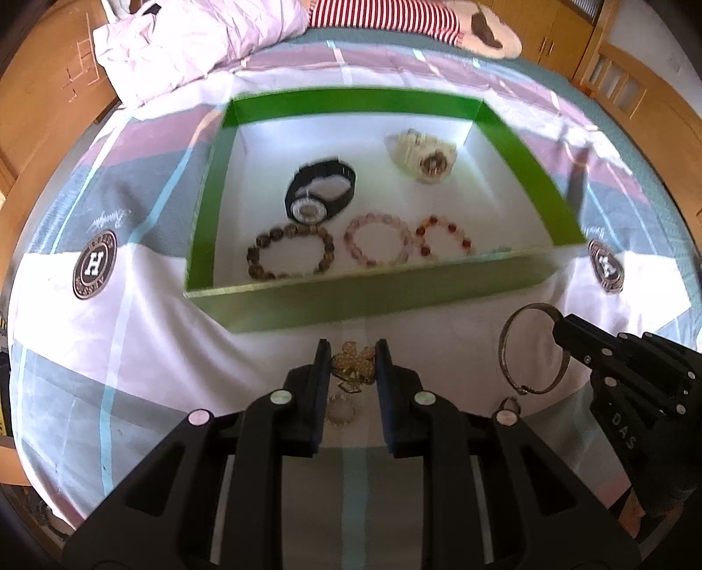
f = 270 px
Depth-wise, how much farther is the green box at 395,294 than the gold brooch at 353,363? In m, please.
About 0.043 m.

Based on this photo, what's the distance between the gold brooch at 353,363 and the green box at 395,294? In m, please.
About 0.057 m.

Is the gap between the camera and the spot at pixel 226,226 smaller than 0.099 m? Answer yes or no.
No.

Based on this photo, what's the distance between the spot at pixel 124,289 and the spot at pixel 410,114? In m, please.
About 0.342 m.

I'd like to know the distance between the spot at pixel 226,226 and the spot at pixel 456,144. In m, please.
About 0.284 m.

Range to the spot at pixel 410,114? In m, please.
About 0.252 m.

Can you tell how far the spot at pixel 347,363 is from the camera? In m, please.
About 0.119 m.

